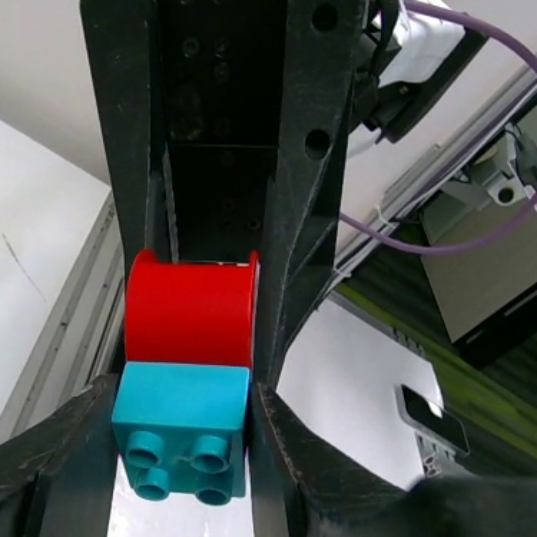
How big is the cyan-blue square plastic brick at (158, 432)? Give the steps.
Physical span ≈ 3.1 cm
Endpoints: (113, 430), (241, 436)
Span in pixels = √((241 - 113)² + (436 - 430)²) = 128 px
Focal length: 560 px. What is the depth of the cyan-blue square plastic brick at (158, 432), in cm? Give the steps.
Depth = focal length × physical span / span in pixels = 560 × 3.1 / 128 = 13.6 cm
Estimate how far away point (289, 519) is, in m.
0.082
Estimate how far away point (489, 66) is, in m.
0.688
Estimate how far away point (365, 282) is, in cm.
337.9
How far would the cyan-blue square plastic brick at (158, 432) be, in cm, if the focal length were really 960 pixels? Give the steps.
Depth = focal length × physical span / span in pixels = 960 × 3.1 / 128 = 23.2 cm
